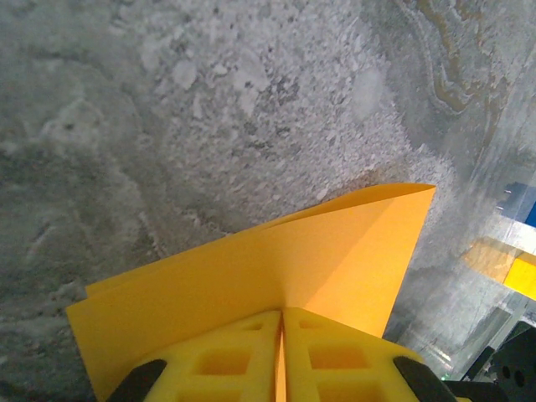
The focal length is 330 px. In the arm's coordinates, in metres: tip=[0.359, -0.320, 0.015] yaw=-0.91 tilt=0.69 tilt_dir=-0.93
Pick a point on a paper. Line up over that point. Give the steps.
Paper: pixel (332, 259)
Where the gripper would land: (276, 324)
Gap right in the picture ≈ 0.018 m
Gap up in the picture ≈ 0.016 m
Picture right, in the arm's axes = (cos(yaw), sin(yaw)) = (cos(-0.91), sin(-0.91)) = (0.614, -0.790)
Picture up, in the arm's axes = (-sin(yaw), cos(yaw)) = (0.790, 0.614)
Move = gap right × picture right + gap up × picture up = 0.018 × (0.614, -0.790) + 0.016 × (0.790, 0.614) = (0.024, -0.004) m
Target = tip + move = (0.359, -0.320) + (0.024, -0.004) = (0.383, -0.324) m
Distance to move = √(0.024² + (-0.004)²) = 0.024 m
Lined up to begin with (within 0.02 m)? 0.024 ≥ 0.02, so no
